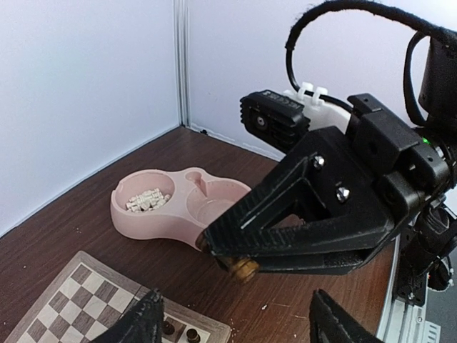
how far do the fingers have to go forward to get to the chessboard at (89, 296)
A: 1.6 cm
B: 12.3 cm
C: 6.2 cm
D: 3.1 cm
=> B
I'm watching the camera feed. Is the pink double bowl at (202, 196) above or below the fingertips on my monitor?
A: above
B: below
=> A
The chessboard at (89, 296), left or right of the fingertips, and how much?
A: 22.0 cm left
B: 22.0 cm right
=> A
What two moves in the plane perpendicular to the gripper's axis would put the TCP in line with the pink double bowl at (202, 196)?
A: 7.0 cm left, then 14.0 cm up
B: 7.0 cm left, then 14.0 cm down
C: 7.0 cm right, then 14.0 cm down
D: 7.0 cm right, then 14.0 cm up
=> B
